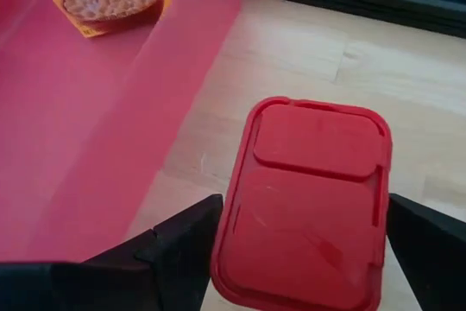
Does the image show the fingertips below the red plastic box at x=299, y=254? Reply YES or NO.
NO
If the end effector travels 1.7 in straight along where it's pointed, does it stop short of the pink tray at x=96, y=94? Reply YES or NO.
YES
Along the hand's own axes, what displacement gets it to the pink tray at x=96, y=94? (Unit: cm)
14.1 left / 2.7 up / 10.8 forward
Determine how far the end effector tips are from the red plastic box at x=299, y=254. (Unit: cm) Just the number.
3.3
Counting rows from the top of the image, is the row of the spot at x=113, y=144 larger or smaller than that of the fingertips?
smaller
